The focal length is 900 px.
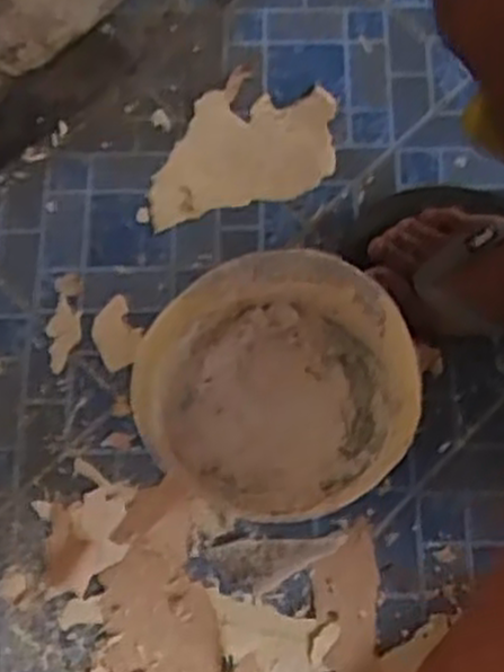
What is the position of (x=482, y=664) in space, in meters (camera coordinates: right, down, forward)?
(0.098, 0.141, 0.373)

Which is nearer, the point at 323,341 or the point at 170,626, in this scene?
the point at 170,626

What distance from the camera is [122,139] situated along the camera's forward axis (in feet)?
2.48

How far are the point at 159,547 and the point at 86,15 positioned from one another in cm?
46.2

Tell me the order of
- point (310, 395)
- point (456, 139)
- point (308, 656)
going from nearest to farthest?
point (308, 656), point (310, 395), point (456, 139)

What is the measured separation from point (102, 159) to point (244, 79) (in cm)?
13.9

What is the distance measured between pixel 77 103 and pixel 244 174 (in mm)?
158

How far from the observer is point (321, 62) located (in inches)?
30.90

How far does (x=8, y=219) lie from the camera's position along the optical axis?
28.64 inches

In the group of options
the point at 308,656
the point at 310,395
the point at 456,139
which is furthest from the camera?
the point at 456,139

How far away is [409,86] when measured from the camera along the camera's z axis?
77.5 cm

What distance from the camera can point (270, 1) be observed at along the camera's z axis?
81.5 centimetres

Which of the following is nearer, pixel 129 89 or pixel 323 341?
pixel 323 341

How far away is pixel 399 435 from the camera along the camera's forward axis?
588 mm

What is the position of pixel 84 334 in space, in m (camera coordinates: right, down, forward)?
(-0.125, 0.000, 0.679)

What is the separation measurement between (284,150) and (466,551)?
1.159ft

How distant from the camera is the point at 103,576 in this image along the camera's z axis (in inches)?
24.04

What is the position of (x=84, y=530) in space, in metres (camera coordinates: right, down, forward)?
(-0.117, 0.136, 0.623)

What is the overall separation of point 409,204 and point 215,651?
36.3 centimetres

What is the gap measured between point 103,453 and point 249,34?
0.39 m

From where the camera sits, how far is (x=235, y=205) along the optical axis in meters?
0.73

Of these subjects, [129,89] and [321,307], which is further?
[129,89]

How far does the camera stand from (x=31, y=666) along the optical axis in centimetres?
59.3
